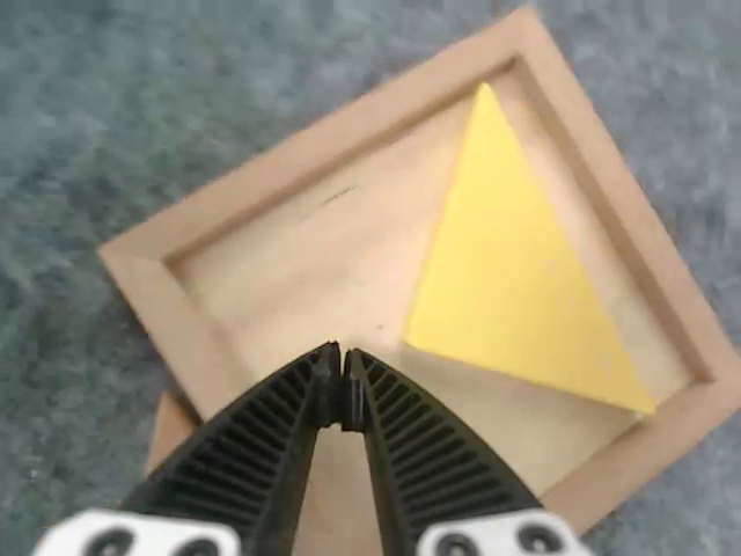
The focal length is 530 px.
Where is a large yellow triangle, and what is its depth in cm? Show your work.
Pixel: (521, 279)
Edge pixels: (404, 334), (571, 246)
Size in pixels = sqrt((571 - 404)^2 + (334 - 246)^2) = 189 px
True size: about 5.5 cm
Depth = focal length * true size / size in pixels = 530 * 5.5 / 189 = 15.4 cm
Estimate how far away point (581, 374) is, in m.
0.148
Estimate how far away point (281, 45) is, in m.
0.156
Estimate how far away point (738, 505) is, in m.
0.157
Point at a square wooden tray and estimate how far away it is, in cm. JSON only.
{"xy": [314, 144], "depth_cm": 13.8}
